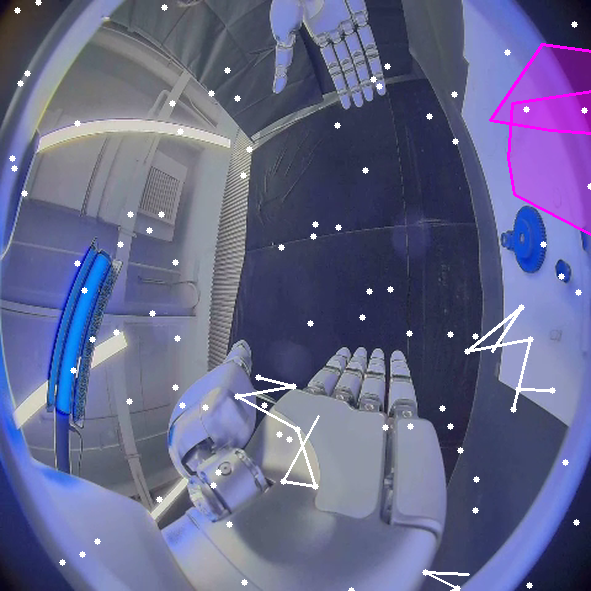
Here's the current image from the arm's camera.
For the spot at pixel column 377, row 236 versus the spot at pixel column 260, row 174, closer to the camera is the spot at pixel column 377, row 236.
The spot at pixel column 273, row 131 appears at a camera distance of 103.8 cm.
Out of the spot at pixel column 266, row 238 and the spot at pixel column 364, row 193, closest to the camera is the spot at pixel column 364, row 193.
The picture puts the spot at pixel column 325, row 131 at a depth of 80.5 cm.
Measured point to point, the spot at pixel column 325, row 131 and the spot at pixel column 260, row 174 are 51.3 cm apart.
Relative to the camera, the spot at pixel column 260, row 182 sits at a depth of 105.2 cm.
